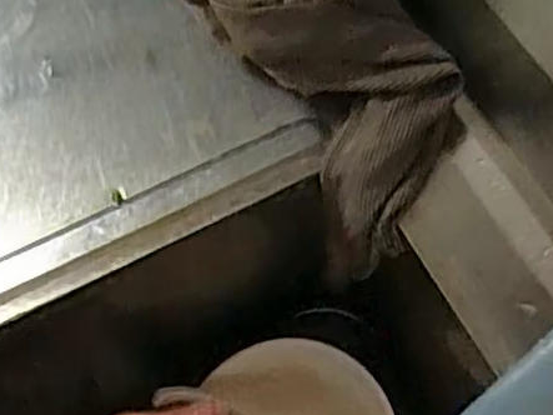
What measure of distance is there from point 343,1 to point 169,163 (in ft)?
0.46

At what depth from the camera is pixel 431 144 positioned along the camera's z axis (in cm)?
44.3

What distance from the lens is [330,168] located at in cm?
45.4

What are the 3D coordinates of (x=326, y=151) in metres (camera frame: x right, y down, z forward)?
(0.029, -0.032, 0.456)

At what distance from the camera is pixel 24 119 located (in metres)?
0.50

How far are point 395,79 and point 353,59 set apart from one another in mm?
27

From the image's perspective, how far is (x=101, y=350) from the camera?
1.821 ft

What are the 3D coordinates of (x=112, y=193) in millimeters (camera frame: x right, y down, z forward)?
(-95, -9, 474)

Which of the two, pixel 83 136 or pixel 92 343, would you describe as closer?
pixel 83 136

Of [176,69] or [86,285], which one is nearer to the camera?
[86,285]

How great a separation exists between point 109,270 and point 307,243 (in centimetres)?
14.4

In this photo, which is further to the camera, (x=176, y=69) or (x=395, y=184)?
(x=176, y=69)

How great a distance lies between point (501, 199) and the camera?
451mm

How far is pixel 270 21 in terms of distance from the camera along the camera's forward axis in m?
0.44

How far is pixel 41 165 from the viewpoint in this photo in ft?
1.59

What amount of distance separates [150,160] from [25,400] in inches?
7.69

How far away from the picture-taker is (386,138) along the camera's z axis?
1.428 ft

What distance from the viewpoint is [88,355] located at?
1.818ft

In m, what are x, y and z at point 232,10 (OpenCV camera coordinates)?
(-0.025, -0.112, 0.450)

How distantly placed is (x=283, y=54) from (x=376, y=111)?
0.06 metres

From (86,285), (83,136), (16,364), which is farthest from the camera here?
(16,364)

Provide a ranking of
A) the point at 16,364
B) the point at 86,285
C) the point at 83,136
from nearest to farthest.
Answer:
the point at 86,285
the point at 83,136
the point at 16,364

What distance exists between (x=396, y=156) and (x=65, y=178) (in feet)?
0.64
